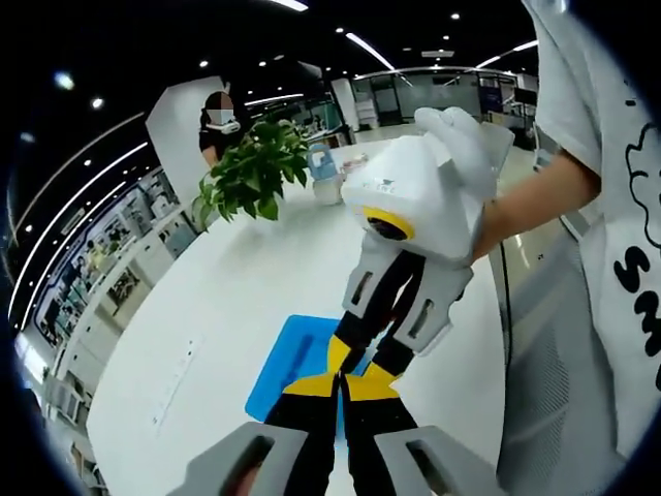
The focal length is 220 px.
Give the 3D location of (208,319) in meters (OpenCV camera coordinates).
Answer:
(-0.323, 0.130, 0.445)

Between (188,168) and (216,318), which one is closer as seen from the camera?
(216,318)

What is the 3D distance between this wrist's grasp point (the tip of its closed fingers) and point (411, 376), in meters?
0.192

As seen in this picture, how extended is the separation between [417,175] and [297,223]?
2.016ft

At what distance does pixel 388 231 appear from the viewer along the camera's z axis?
4.19 inches

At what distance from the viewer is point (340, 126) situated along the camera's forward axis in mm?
1661

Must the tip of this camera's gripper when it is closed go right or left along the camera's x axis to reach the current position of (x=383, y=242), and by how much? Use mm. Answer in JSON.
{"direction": "right", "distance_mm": 27}

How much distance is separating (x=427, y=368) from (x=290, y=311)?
0.869 ft

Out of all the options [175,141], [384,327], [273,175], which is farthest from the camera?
[175,141]

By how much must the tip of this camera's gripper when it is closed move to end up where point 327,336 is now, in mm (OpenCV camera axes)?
(-25, 51, 211)

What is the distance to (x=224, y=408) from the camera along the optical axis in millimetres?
271

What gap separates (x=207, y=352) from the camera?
369 millimetres

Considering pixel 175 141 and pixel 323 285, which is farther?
pixel 175 141

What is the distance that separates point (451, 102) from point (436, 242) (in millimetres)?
6186

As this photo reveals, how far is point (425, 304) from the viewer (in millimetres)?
131

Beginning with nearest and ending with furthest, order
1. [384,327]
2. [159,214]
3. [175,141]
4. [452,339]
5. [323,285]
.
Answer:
[384,327], [452,339], [323,285], [175,141], [159,214]

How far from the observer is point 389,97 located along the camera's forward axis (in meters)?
4.116

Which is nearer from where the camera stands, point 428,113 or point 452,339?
point 428,113

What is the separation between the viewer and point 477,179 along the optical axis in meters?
0.079

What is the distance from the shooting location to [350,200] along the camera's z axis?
0.346 feet

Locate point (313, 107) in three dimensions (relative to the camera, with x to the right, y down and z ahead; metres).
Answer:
(-0.646, -3.623, 4.012)

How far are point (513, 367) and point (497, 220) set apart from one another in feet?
0.748

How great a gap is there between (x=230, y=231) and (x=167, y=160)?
265.2 centimetres

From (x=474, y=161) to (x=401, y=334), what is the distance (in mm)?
110

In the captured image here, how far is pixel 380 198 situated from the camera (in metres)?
0.093

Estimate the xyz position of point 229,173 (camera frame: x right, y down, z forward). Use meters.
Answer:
(-0.301, -0.250, 0.493)

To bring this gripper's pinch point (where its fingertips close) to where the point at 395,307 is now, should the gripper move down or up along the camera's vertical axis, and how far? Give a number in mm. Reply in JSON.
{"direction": "up", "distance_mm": 27}
